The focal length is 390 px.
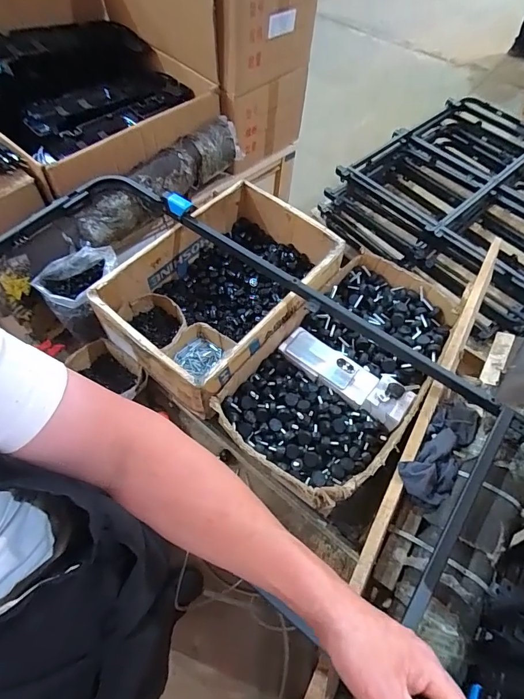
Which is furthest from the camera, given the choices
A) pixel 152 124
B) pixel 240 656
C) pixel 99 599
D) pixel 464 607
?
pixel 240 656

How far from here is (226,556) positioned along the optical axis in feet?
1.249

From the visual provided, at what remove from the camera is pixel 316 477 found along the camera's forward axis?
767 millimetres

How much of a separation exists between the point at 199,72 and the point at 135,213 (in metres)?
0.575

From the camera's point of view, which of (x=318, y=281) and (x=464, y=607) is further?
(x=318, y=281)

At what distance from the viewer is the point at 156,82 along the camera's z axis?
4.011 ft

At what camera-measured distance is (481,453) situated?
2.242 feet

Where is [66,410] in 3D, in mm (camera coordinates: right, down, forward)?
(-176, 55, 350)

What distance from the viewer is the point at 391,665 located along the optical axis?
322mm

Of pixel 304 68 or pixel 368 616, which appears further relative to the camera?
pixel 304 68

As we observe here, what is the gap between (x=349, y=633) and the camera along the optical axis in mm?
335

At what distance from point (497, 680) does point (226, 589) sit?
923 millimetres

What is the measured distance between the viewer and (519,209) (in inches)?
70.57

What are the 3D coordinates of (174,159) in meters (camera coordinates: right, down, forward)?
(-0.239, -0.516, 1.059)

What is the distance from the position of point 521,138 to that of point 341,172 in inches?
40.04

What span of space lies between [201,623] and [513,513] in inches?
41.51

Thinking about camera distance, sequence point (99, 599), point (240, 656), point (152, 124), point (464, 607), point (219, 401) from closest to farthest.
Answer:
1. point (99, 599)
2. point (464, 607)
3. point (219, 401)
4. point (152, 124)
5. point (240, 656)

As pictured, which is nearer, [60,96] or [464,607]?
[464,607]

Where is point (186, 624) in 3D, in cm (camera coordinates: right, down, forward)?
(-24.0, 87.2, 123.5)

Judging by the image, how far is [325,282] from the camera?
94.1cm

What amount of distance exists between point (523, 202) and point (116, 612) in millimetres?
2159

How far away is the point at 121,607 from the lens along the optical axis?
0.440 meters

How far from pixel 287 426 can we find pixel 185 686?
3.208 ft
